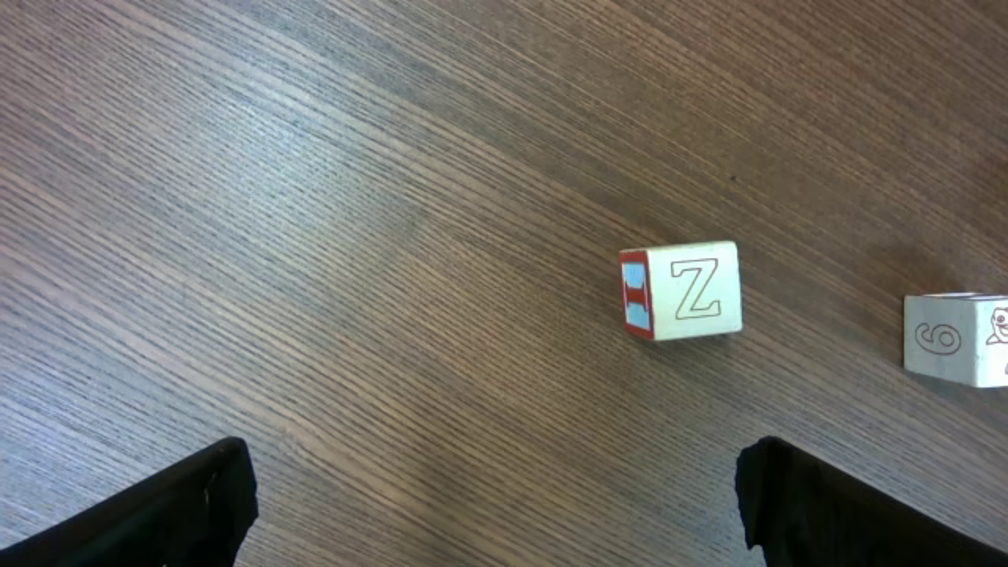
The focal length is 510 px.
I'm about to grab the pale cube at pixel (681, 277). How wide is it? Close to 3.7 centimetres.
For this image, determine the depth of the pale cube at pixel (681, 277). Roughly 16.3 centimetres from the viewpoint.
